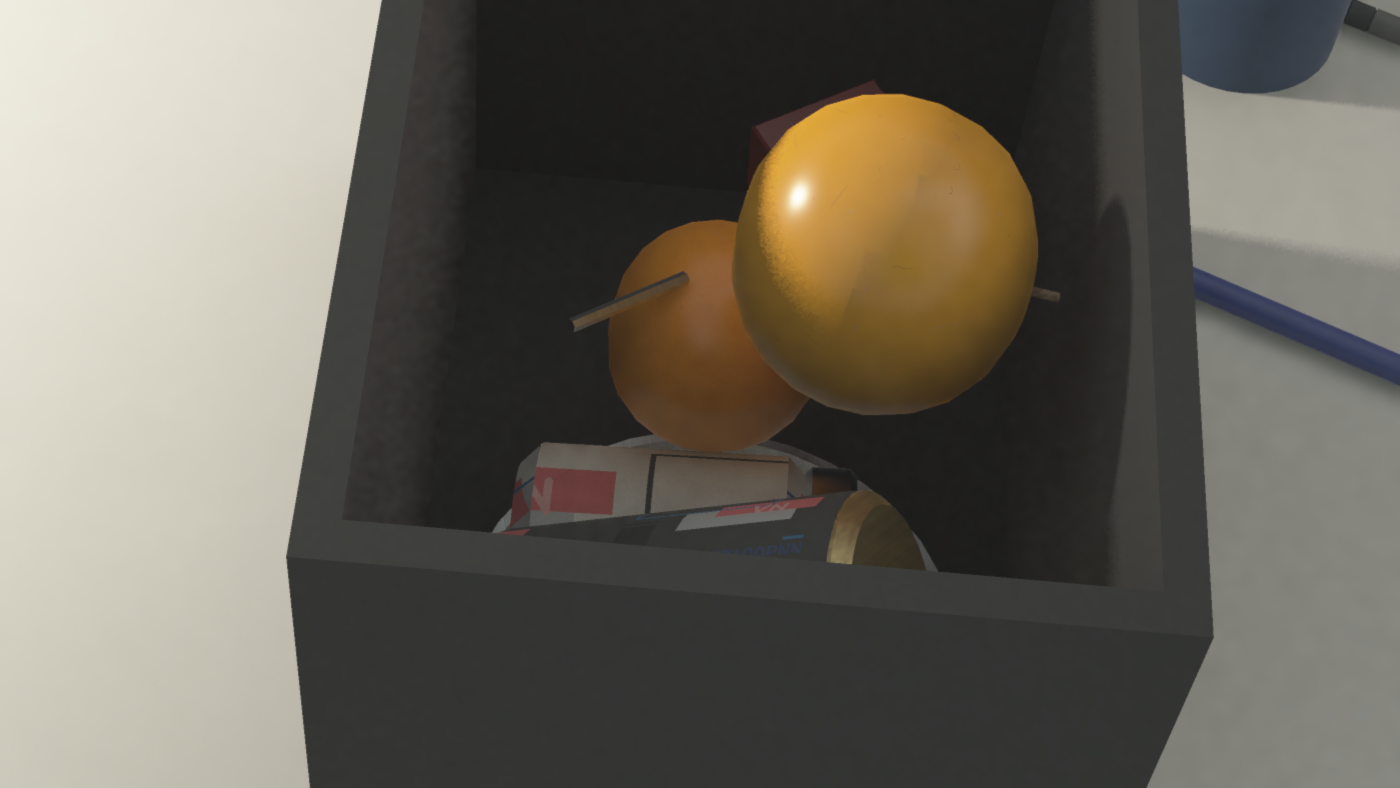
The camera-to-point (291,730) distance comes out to 80.7 cm.
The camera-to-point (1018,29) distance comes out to 85.9 cm.
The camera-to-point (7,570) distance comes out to 83.1 cm.
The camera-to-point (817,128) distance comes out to 68.5 cm.
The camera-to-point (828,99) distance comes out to 78.5 cm.
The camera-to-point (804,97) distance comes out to 89.1 cm.
